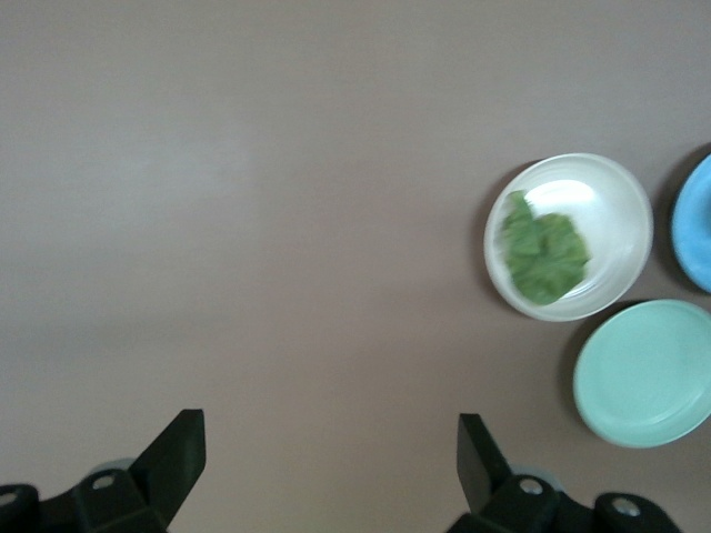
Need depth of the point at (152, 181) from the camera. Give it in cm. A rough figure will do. roughly 50 centimeters
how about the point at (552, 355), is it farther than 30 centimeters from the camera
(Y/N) Y
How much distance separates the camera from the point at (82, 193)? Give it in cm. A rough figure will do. roughly 50 centimeters
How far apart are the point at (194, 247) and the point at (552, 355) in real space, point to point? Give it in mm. roughly 474 millimeters
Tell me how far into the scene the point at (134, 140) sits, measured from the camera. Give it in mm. roughly 492 millimeters
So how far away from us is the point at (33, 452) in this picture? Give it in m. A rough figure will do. roughly 0.56 meters
